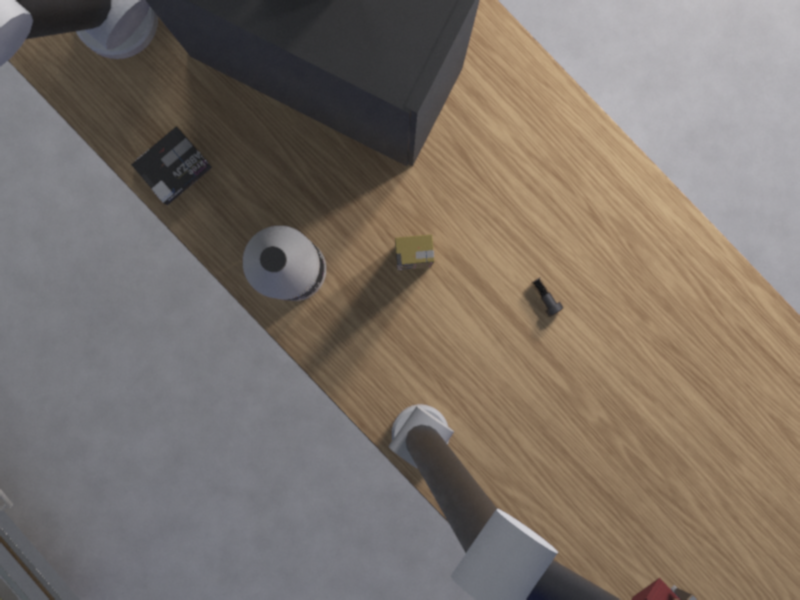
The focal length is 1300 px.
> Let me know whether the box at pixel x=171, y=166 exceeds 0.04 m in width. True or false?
true
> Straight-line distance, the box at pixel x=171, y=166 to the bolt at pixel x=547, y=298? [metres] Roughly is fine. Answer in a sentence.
Measured point to point, the box at pixel x=171, y=166 and the bolt at pixel x=547, y=298 are 0.5 m apart.
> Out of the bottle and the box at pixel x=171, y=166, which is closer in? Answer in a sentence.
In the comparison between the bottle and the box at pixel x=171, y=166, the closer to the camera is the bottle.
